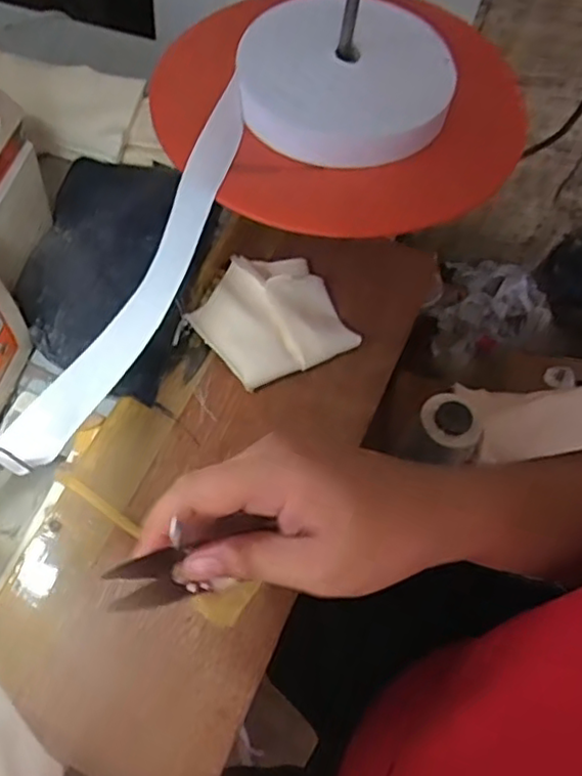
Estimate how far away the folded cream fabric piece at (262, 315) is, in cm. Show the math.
Opposite edges: (234, 256), (323, 364)
True size ≈ 9.5 cm
Size in pixels = √((323 - 234)² + (364 - 256)²) = 140 px
Focal length ≈ 670 px
Depth = focal length · true size / size in pixels = 670 · 9.5 / 140 = 45.5 cm
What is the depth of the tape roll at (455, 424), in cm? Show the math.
Opposite edges: (420, 420), (480, 420)
True size ≈ 5.7 cm
Size in pixels = 480 - 420 = 60 px
Depth = focal length · true size / size in pixels = 670 · 5.7 / 60 = 63.6 cm
